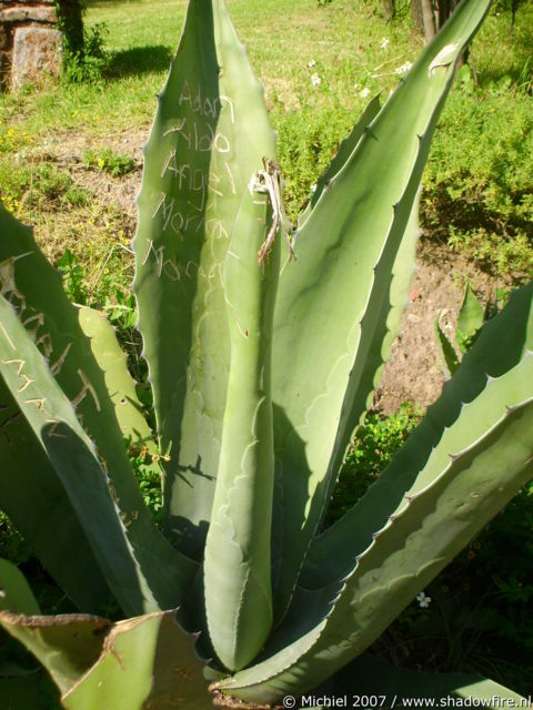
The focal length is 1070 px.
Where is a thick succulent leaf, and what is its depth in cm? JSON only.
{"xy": [244, 450], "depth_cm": 222.4}
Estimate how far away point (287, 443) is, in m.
2.51
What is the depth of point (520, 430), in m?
2.12
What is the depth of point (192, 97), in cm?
247.2
